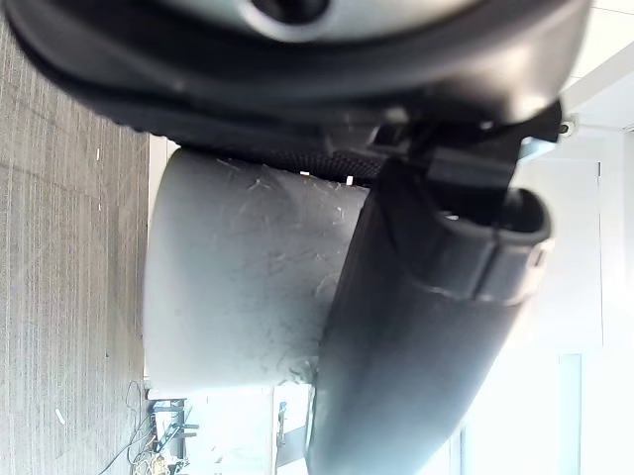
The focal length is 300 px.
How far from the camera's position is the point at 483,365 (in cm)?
6.0

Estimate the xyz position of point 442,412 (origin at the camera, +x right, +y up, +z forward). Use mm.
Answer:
(24, -35, 65)

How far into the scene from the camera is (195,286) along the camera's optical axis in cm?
7.9

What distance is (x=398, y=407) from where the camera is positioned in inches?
2.52

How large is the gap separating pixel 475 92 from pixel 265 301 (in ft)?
0.21

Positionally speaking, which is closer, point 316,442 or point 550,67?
point 550,67

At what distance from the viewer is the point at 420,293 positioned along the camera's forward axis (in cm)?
5.3

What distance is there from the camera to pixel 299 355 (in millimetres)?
81

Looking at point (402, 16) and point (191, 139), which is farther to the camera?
point (191, 139)

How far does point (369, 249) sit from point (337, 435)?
4.6 centimetres

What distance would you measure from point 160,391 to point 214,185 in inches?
2.21

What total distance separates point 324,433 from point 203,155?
7.8 cm

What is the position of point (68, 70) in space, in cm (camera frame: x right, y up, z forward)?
(-4.0, 2.8, 4.6)

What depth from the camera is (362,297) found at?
6.2 centimetres

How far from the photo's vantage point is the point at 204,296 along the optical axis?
0.08 meters

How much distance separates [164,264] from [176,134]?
3.4 cm

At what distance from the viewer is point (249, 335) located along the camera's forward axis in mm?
80

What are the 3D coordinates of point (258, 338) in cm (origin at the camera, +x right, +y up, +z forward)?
(-1.9, -2.4, 8.1)

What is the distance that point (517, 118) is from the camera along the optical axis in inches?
2.07

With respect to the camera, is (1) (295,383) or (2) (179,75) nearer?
(2) (179,75)
